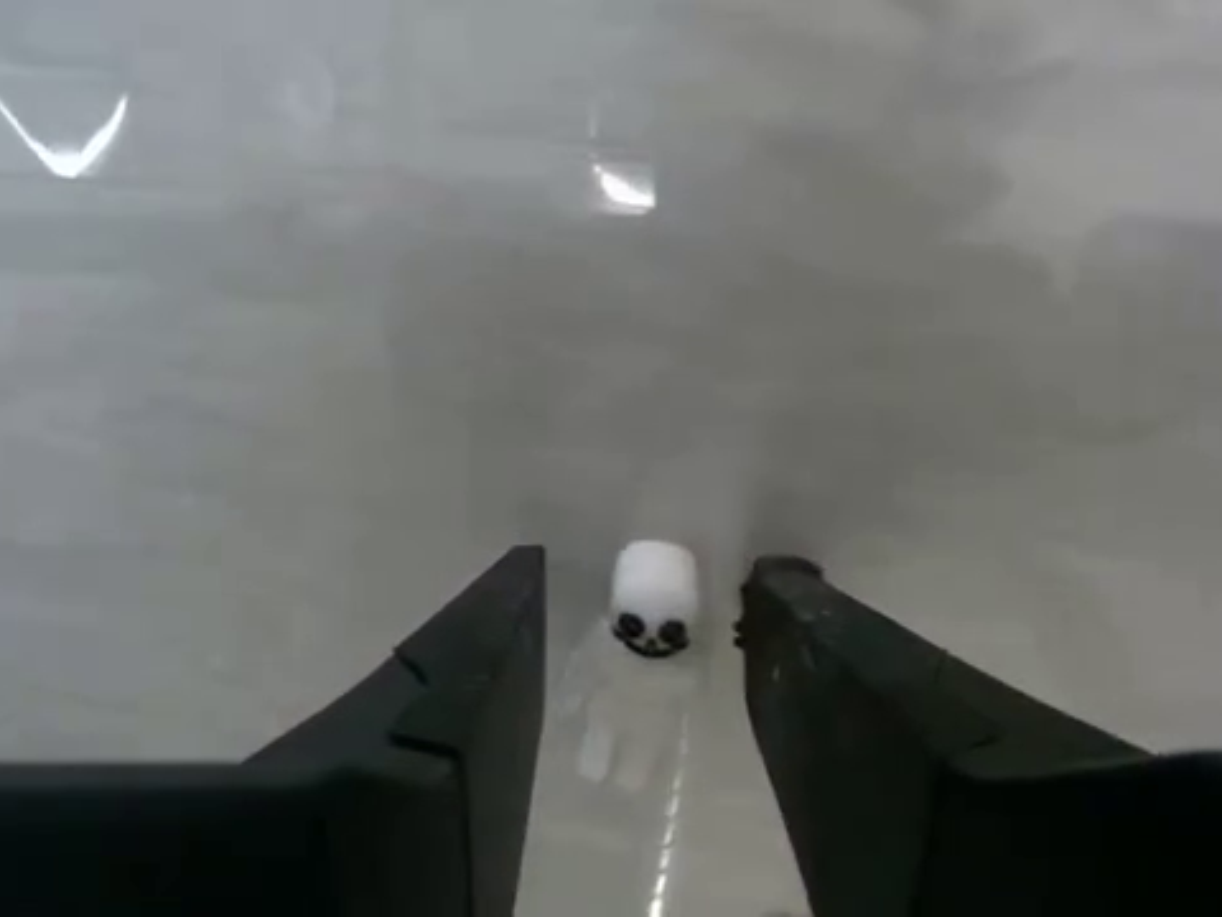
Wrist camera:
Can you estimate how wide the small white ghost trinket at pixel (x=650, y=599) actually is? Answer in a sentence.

I'd put it at 0.011 meters.

